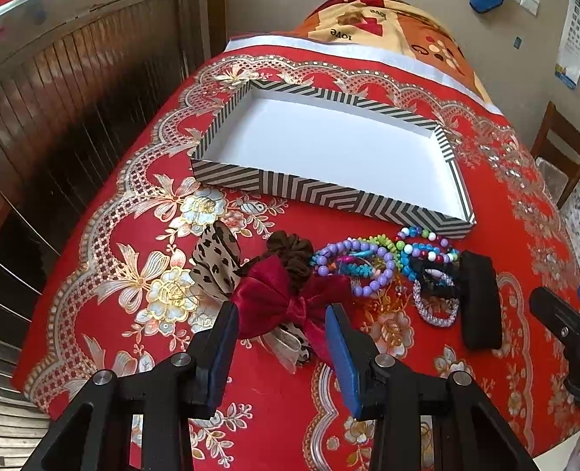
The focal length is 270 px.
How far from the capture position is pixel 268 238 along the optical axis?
245 millimetres

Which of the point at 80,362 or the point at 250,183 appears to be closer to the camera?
the point at 80,362

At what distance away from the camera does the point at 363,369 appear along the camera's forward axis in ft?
0.243

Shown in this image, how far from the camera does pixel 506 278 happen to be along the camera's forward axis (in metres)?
0.264

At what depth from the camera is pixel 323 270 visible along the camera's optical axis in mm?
228

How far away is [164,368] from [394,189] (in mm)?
319

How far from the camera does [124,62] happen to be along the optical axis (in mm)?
381

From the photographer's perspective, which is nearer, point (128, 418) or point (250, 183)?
point (128, 418)

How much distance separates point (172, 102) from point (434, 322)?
0.511 meters

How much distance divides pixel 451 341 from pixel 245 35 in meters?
0.693

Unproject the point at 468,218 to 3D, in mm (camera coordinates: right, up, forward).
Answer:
(214, 23, 271)

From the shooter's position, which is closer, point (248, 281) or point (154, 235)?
point (248, 281)

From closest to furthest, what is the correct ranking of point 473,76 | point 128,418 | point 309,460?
point 128,418, point 309,460, point 473,76

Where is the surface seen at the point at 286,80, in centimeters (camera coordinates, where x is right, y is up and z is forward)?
(-0.4, 29.9, 45.3)

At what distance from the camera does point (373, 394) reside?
6.7 cm

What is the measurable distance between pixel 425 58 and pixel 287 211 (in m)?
0.577

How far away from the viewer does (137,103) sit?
1.571 feet

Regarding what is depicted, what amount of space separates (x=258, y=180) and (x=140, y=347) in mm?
199

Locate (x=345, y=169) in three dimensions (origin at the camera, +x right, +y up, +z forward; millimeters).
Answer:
(70, 85, 330)

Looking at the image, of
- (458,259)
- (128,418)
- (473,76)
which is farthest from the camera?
(473,76)

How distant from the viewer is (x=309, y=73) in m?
0.459

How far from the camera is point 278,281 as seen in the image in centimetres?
19.5

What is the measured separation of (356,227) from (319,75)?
0.354 metres
